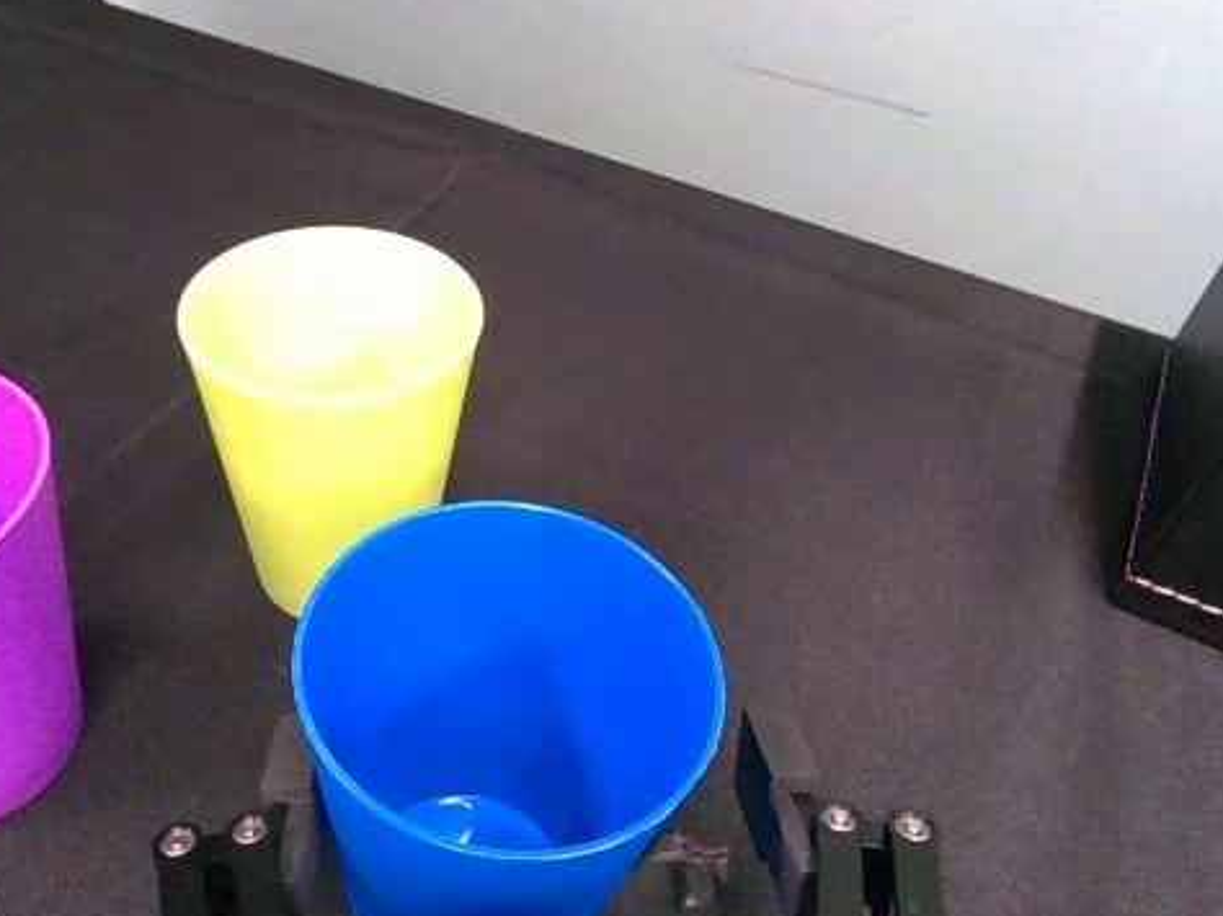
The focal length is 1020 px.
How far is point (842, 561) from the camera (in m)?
0.278
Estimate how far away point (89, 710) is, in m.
0.231
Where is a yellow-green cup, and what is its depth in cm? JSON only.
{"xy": [331, 334], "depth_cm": 24.8}
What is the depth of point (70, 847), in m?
0.207
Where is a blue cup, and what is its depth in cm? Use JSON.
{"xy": [507, 674], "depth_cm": 18.6}
